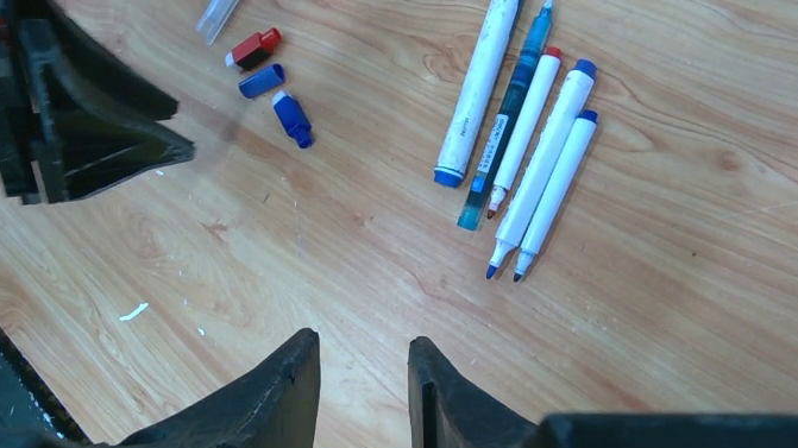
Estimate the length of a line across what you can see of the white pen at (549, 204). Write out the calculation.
Actual size ≈ 8.6 cm
Opposite edges: (516, 280), (591, 111)
Size in pixels = √((591 - 516)² + (280 - 111)²) = 185 px
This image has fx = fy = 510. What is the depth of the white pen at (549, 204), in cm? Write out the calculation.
Distance = focal length · actual size / size in pixels = 510 · 8.6 / 185 = 23.7 cm
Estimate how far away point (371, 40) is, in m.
0.301
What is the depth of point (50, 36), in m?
0.208
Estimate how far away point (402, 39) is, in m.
0.292
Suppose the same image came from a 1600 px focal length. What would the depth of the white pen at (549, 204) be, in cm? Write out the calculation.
Distance = focal length · actual size / size in pixels = 1600 · 8.6 / 185 = 74.4 cm
